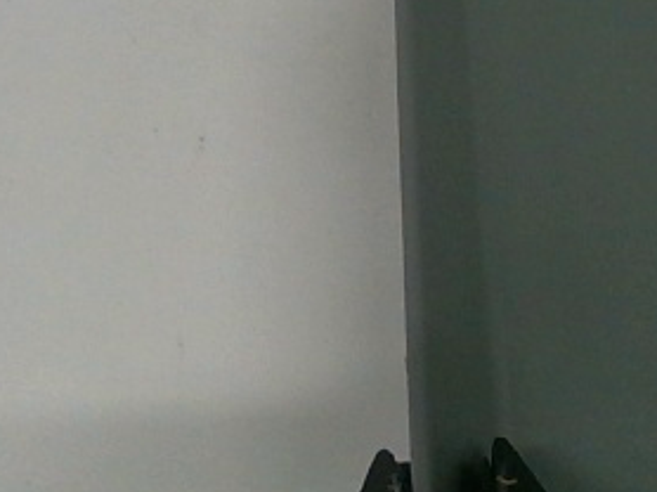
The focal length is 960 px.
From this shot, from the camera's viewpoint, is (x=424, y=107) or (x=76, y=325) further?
(x=76, y=325)

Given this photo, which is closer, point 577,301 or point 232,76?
point 577,301

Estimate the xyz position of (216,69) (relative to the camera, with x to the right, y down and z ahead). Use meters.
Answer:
(-0.021, -0.033, 0.181)

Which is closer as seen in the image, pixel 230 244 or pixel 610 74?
pixel 610 74

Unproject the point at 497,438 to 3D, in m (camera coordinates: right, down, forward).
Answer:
(0.018, 0.021, 0.101)

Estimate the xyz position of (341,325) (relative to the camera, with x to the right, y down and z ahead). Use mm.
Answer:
(2, 13, 153)

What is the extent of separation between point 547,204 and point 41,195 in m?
0.098

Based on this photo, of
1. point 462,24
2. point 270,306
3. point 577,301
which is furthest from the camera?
point 270,306

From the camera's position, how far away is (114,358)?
0.158 meters

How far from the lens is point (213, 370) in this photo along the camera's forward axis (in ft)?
0.503

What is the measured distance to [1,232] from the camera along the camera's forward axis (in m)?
0.174

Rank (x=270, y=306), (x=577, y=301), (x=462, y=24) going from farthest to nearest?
1. (x=270, y=306)
2. (x=462, y=24)
3. (x=577, y=301)

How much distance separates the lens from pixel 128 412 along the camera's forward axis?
15.3 cm

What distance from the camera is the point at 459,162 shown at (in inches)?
4.73

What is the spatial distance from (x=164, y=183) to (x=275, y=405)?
47 millimetres

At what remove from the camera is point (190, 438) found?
0.488ft

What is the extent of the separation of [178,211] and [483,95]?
6.3 centimetres

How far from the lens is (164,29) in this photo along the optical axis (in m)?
0.189

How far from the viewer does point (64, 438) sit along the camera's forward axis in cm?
15.3

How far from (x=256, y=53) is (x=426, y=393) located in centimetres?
9.6

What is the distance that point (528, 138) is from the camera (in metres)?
0.123
